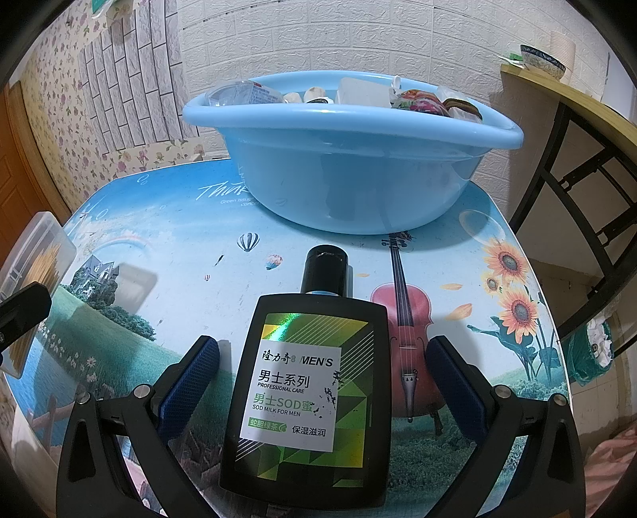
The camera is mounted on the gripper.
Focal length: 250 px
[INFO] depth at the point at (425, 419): 8.8 centimeters
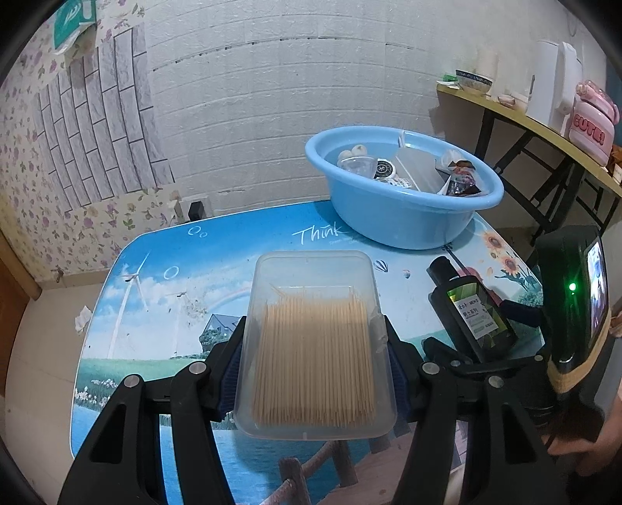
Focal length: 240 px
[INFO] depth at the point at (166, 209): 72.5 centimeters
